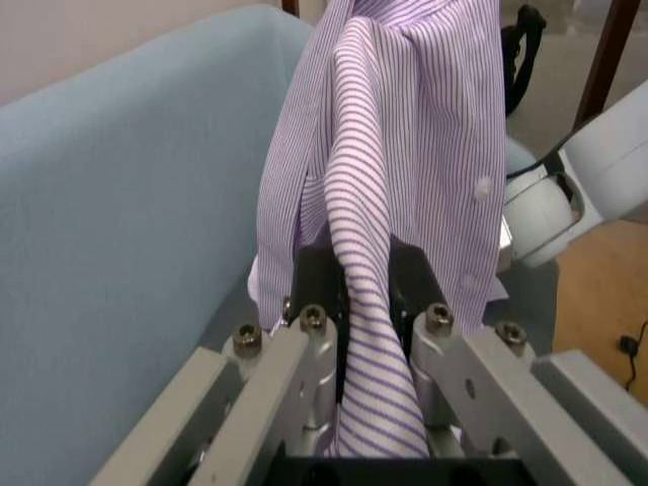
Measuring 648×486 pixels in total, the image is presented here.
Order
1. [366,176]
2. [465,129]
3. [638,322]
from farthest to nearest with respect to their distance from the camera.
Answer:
[638,322] → [465,129] → [366,176]

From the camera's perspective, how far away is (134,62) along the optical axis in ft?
1.730

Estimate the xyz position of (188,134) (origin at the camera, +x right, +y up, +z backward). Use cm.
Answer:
(-24.2, 15.1, -59.8)

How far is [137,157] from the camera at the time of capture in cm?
51.6

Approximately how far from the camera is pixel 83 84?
0.468 metres

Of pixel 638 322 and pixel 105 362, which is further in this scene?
pixel 638 322

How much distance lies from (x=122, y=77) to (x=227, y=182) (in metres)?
0.240

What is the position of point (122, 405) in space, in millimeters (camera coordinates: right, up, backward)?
(-333, -203, -545)

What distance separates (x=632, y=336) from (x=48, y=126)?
1454mm

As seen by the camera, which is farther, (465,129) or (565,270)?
(565,270)

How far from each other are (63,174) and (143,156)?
116 millimetres

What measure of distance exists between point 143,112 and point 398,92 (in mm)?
492

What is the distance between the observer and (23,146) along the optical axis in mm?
397

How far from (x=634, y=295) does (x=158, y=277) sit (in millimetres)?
1412

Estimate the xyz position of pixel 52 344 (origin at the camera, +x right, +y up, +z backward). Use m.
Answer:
(-0.364, -0.102, -0.440)

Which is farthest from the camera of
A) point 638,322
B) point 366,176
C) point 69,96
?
point 638,322

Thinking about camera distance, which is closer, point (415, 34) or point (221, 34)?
point (415, 34)

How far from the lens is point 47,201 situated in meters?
0.416

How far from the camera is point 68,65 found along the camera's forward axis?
1.603ft

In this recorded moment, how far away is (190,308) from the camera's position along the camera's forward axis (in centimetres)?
65.0

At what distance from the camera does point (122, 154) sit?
1.622ft

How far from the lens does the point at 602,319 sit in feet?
3.367
